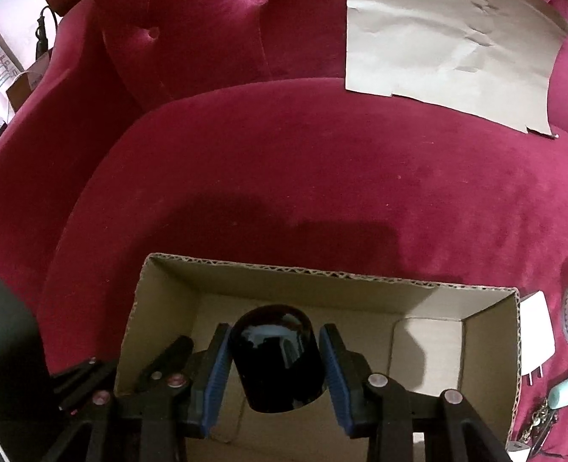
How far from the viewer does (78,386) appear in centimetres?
10.1

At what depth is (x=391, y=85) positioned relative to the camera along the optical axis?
0.251 metres

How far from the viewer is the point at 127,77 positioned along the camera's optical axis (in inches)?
13.84

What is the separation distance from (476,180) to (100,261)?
38.9cm

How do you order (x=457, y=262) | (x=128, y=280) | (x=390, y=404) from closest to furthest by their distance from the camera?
(x=390, y=404) < (x=457, y=262) < (x=128, y=280)

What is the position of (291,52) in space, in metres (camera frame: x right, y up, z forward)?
(0.011, 0.246, 0.297)

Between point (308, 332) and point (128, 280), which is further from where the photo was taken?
point (128, 280)

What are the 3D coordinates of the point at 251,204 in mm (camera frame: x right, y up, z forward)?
(-27, 23, 222)

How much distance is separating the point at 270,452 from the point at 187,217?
208 mm

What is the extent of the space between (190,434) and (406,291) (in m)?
0.105

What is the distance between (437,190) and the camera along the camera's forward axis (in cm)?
19.1

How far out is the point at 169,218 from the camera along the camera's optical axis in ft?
0.781

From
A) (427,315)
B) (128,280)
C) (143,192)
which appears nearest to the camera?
(427,315)

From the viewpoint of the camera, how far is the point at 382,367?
140 millimetres

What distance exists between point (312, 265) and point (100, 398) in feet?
0.509

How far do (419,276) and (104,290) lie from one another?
0.944ft

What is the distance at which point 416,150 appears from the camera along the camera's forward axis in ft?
0.700

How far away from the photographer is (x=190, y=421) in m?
0.055

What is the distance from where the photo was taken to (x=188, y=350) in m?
0.164

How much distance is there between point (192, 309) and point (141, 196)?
0.531 ft

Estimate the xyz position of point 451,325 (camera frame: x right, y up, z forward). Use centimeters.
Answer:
(11.4, -6.0, 14.1)

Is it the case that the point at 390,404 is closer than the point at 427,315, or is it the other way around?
the point at 390,404

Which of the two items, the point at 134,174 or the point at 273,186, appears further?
the point at 134,174
